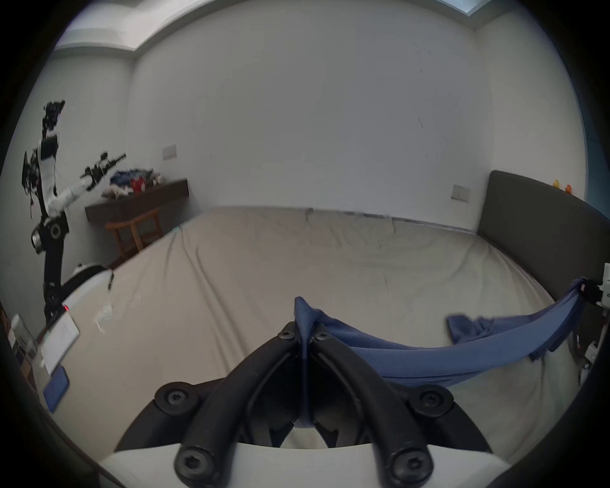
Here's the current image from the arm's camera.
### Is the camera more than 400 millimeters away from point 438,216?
Yes

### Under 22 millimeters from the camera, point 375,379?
No

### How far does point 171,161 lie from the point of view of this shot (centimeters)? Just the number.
110.1

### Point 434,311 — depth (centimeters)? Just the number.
37.1

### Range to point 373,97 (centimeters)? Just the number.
76.6

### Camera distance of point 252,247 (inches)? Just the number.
26.0

